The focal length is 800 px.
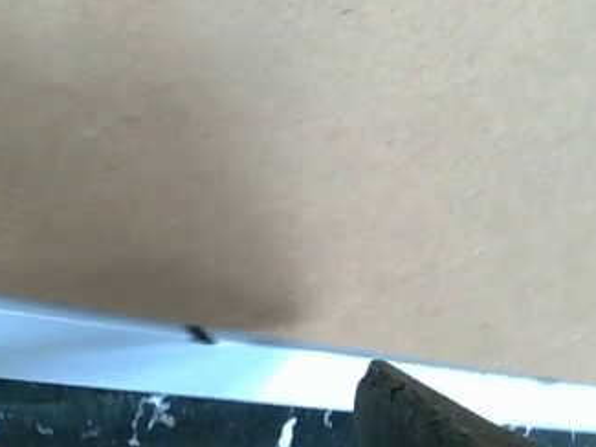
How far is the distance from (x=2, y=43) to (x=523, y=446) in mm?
90

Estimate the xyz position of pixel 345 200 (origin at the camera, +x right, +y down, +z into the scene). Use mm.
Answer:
(8, -4, 159)

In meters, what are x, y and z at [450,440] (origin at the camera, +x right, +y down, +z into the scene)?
(0.019, 0.029, 0.107)

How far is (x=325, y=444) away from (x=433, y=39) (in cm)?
11.8

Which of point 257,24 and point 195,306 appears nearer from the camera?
point 257,24

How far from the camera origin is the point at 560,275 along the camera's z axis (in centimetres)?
20.3

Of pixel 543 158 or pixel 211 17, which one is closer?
pixel 211 17

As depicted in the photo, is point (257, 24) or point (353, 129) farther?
point (353, 129)

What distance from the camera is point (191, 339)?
15.9 centimetres

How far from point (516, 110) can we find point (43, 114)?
95mm

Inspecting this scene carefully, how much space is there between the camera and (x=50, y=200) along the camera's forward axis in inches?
5.04

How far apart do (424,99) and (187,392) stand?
7.5 cm

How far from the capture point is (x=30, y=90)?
0.117 metres

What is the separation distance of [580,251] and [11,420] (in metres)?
0.137

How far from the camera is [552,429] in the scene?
26.6 centimetres

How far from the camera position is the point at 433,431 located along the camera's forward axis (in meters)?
0.112

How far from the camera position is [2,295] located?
0.133m

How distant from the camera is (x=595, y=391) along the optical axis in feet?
0.805

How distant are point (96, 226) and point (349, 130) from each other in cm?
4.9

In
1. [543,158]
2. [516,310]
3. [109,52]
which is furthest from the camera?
[516,310]

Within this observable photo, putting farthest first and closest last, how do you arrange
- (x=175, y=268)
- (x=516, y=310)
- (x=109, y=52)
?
(x=516, y=310) > (x=175, y=268) > (x=109, y=52)

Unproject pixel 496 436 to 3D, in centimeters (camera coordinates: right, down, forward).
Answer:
(2.6, 2.8, 10.8)

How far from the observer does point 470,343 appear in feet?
0.659
